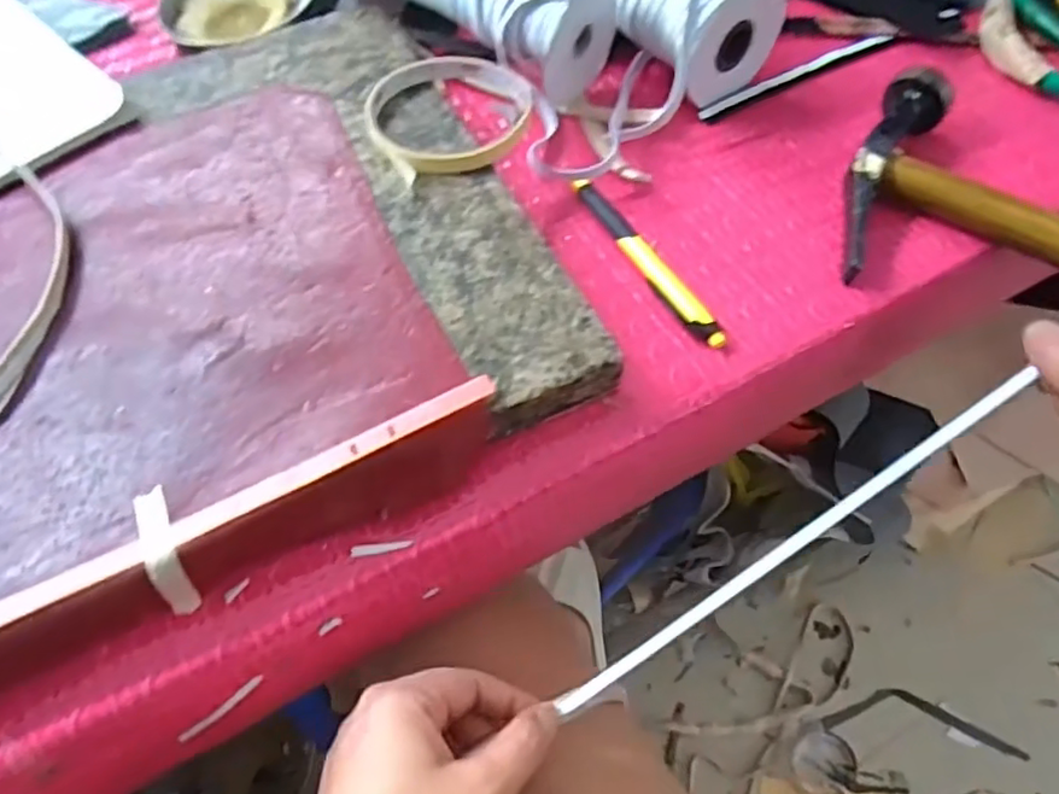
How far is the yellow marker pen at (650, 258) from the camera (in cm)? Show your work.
Edge pixels: (575, 181), (722, 347)
Actual size across the view ≈ 11.0 cm
Size in pixels = sqrt((722 - 575)^2 + (347 - 181)^2) = 222 px
Focal length ≈ 740 px
Distance from the camera = focal length * actual size / size in pixels = 740 * 11.0 / 222 = 36.7 cm
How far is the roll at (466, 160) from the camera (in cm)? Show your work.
Edge pixels: (363, 112), (531, 112)
Actual size across the view ≈ 8.8 cm
Size in pixels = 531 - 363 = 168 px
Distance from the camera = focal length * actual size / size in pixels = 740 * 8.8 / 168 = 38.8 cm
